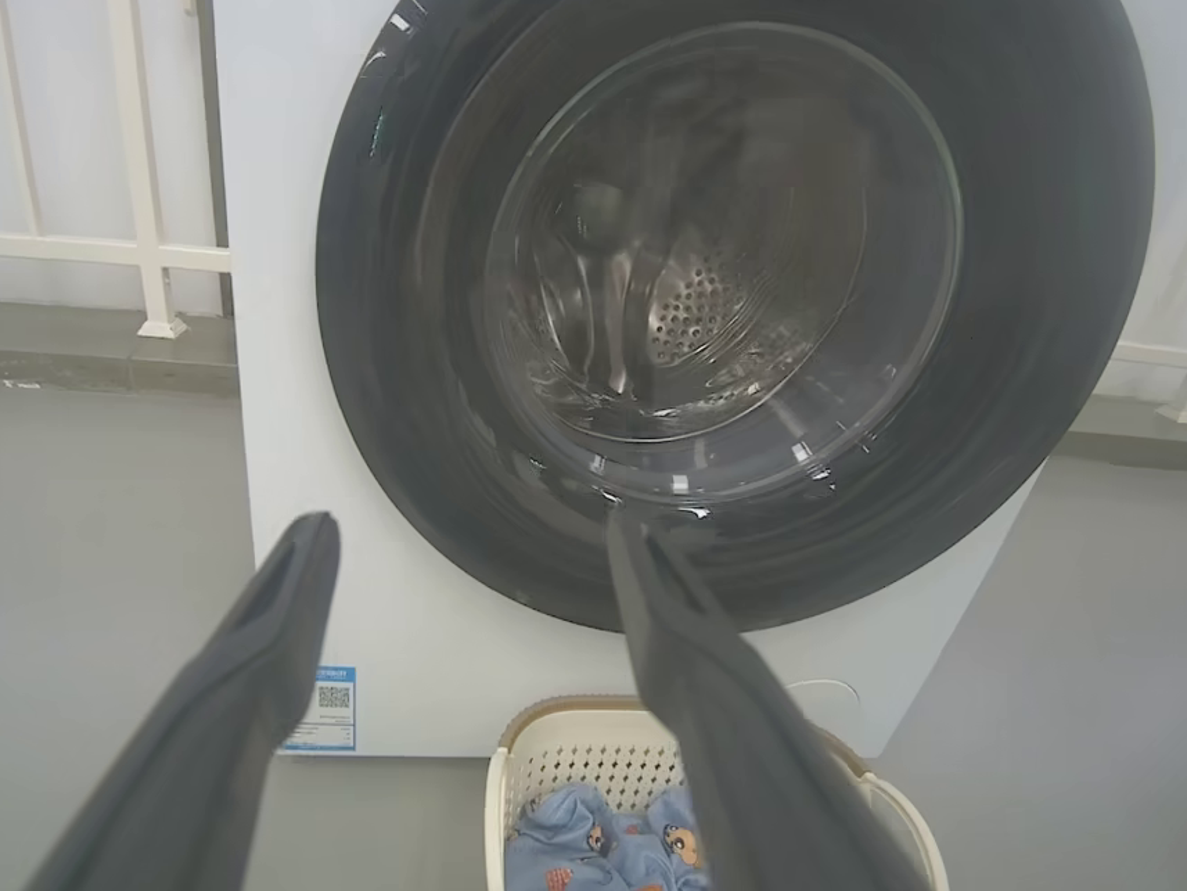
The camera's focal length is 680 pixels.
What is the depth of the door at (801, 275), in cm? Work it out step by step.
True size ~ 47.4 cm
Edges: (316, 275), (1139, 275)
Size in pixels = 1139 - 316 = 823 px
Depth = focal length * true size / size in pixels = 680 * 47.4 / 823 = 39.2 cm
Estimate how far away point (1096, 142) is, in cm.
35.0
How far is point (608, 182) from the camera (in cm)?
41.9
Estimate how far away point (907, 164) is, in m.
0.394
